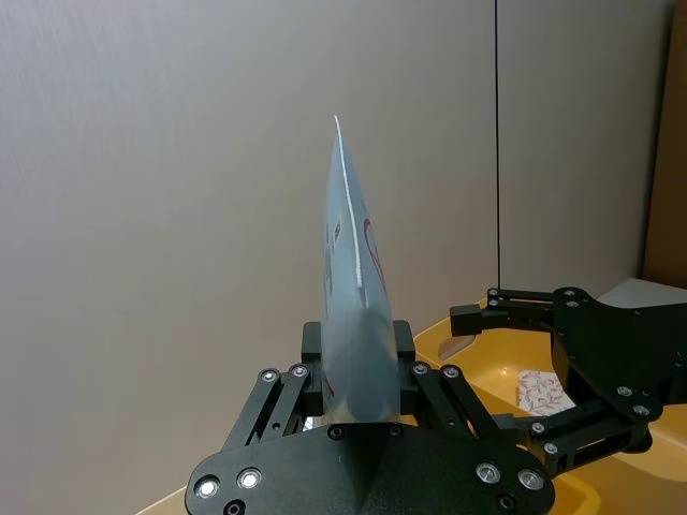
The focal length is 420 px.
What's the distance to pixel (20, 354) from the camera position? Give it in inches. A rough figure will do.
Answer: 12 inches
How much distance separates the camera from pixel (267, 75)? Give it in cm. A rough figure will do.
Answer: 36 centimeters
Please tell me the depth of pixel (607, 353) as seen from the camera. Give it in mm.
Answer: 200 millimeters
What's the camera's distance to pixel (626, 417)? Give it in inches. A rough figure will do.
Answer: 7 inches
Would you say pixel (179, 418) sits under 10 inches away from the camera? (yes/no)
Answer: no
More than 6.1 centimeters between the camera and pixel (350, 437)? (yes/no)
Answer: yes
